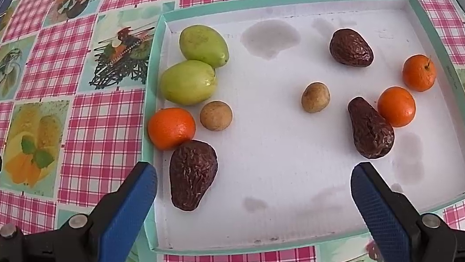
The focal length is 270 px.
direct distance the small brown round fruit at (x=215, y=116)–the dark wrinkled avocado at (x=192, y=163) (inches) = 1.8
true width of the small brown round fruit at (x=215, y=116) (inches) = 1.1
